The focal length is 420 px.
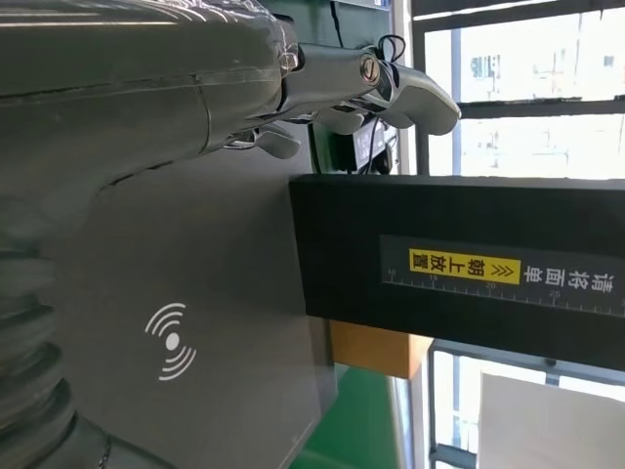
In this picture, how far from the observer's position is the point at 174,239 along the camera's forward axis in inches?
11.55

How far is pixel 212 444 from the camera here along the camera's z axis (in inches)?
13.27

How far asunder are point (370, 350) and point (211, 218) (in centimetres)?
29.3

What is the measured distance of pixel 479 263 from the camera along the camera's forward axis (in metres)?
0.341

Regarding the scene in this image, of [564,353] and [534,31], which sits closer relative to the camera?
[564,353]

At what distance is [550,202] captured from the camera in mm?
301

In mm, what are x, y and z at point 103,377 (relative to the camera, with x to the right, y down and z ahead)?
(-120, 83, 251)

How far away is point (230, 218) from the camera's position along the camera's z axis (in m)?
0.344

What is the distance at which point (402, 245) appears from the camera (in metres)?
0.369

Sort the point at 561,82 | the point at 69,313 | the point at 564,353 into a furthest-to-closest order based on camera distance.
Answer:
the point at 561,82
the point at 564,353
the point at 69,313

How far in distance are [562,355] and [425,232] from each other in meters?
0.151

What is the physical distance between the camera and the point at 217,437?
34.3 centimetres

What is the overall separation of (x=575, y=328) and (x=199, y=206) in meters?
0.305

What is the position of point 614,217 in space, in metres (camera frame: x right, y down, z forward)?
(0.214, -0.012, 0.282)

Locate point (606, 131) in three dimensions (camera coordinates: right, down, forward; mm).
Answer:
(1804, -633, 2449)

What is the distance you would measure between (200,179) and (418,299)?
21.3 centimetres

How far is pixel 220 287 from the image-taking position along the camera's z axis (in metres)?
0.337

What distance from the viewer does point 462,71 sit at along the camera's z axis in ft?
9.246

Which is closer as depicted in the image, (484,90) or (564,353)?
(564,353)

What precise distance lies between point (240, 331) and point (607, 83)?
287.8cm

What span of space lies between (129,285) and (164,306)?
0.032 meters

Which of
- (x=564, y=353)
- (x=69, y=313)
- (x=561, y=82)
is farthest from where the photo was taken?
(x=561, y=82)

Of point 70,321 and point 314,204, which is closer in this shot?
point 70,321
